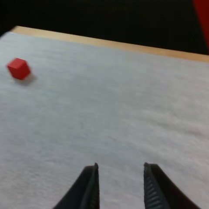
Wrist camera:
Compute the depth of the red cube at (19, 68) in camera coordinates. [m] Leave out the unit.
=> 0.712
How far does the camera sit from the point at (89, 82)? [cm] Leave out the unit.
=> 66.9
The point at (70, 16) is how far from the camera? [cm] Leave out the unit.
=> 111.7
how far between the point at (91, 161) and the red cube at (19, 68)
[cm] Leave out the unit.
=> 35.5
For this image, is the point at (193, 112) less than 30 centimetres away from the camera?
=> Nope
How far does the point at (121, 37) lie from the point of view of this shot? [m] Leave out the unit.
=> 1.156
